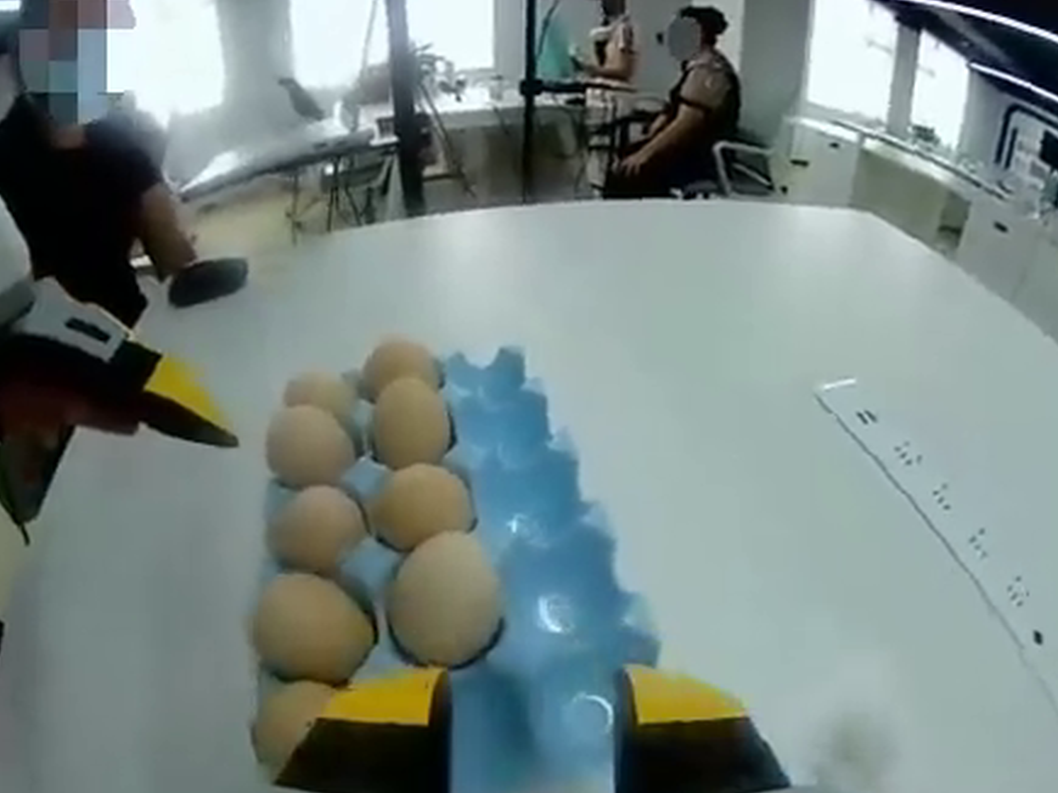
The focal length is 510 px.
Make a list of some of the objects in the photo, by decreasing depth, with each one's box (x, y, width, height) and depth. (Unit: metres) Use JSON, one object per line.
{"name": "white cabinet", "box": [788, 122, 73, 85], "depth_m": 2.412}
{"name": "black office chair", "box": [674, 134, 112, 65], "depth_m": 1.776}
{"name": "black computer mouse", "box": [168, 258, 80, 51], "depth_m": 0.458}
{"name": "brown egg", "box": [360, 338, 80, 61], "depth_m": 0.267}
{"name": "brown egg", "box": [282, 372, 76, 54], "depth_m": 0.255}
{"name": "brown egg", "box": [372, 377, 80, 92], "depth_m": 0.234}
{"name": "brown egg", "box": [265, 404, 90, 85], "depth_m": 0.218}
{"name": "brown egg", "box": [370, 465, 104, 87], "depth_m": 0.191}
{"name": "brown egg", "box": [268, 484, 97, 90], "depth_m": 0.184}
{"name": "brown egg", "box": [389, 533, 114, 134], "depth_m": 0.163}
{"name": "brown egg", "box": [251, 574, 124, 110], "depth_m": 0.153}
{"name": "brown egg", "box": [251, 681, 85, 90], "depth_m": 0.127}

